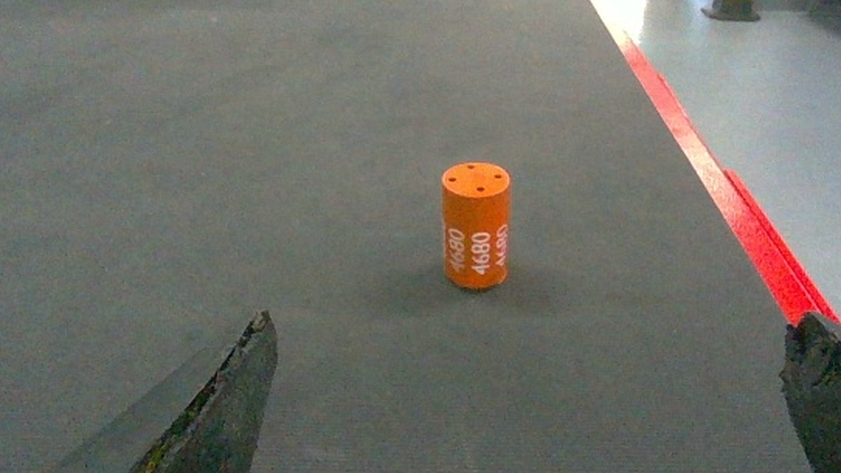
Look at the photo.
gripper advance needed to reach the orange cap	27.4 cm
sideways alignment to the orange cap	0.7 cm left
